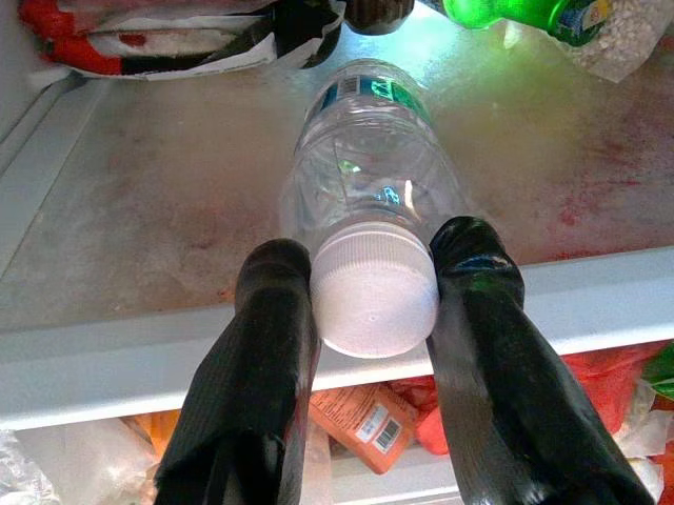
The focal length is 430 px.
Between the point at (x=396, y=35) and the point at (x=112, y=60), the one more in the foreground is the point at (x=112, y=60).
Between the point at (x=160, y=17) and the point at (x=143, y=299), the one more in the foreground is the point at (x=143, y=299).
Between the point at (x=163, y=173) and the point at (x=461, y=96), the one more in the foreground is the point at (x=163, y=173).
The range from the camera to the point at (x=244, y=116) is 25.5 centimeters.
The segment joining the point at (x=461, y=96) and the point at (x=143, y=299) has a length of 22.0 centimeters.
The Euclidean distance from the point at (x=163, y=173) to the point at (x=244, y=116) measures 6.3 centimeters.
